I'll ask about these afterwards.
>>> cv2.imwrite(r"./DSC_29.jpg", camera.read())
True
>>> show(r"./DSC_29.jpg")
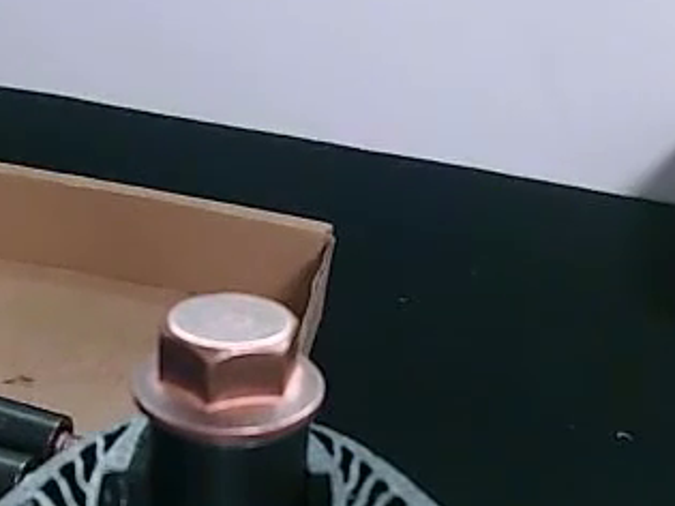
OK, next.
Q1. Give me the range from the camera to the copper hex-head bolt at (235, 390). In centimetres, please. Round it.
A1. 11

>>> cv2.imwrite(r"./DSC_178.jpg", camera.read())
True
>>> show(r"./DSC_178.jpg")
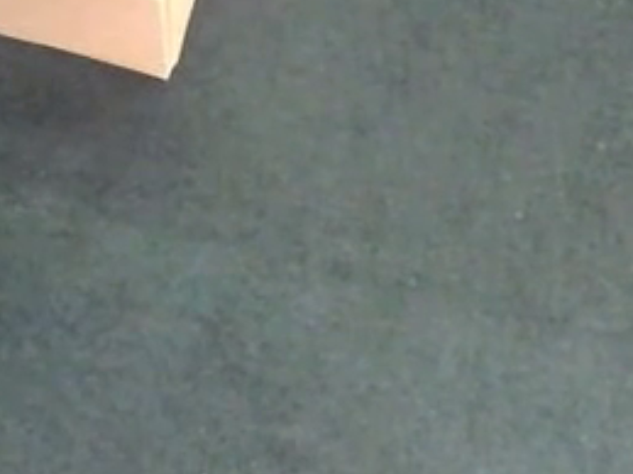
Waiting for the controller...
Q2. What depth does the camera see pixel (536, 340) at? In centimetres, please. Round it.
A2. 25

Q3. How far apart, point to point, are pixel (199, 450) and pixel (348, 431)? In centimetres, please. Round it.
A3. 3

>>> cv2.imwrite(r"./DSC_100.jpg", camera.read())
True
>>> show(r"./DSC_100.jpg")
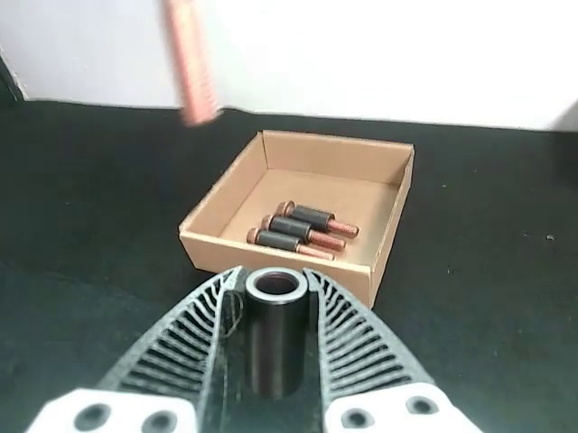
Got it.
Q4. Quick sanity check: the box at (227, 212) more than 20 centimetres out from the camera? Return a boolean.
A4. True

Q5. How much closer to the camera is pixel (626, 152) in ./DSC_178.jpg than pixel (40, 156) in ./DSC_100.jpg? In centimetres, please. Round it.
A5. 27

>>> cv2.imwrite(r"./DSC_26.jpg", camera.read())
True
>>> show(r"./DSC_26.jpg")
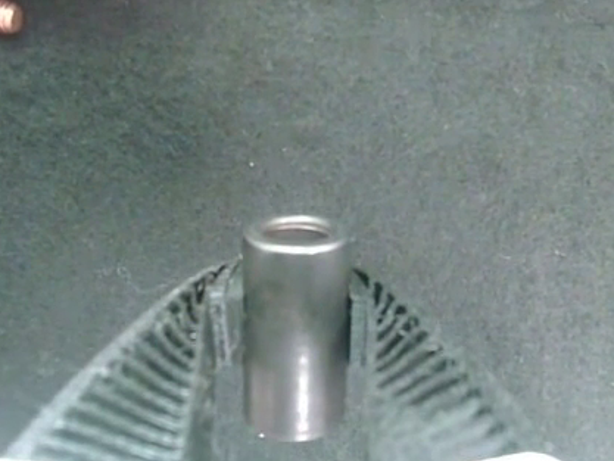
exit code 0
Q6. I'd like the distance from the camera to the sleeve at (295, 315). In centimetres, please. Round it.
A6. 12

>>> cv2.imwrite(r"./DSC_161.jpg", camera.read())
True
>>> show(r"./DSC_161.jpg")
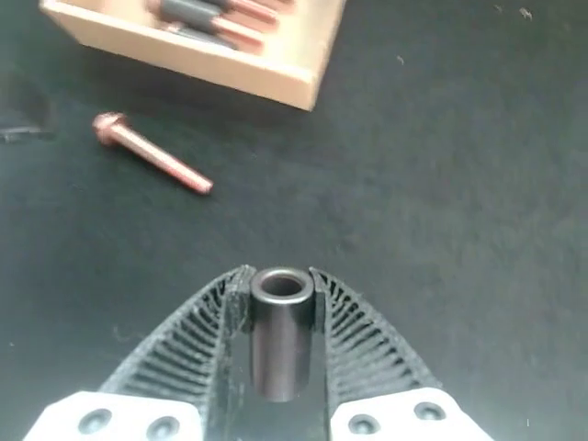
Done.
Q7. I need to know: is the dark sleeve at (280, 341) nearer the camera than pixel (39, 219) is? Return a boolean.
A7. True

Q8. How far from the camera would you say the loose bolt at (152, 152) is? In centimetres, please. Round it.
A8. 25

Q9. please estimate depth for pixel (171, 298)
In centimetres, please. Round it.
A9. 25

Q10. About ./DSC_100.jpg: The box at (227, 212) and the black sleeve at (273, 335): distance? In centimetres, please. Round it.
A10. 26

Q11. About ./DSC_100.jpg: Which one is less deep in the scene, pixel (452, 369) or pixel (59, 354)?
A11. pixel (452, 369)

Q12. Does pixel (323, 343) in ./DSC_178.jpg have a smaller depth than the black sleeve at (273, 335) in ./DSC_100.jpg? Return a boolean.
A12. False

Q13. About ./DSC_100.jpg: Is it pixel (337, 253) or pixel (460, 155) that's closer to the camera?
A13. pixel (337, 253)

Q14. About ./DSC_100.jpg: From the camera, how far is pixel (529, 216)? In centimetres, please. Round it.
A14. 34

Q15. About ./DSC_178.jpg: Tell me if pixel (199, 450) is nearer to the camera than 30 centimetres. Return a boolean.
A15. True

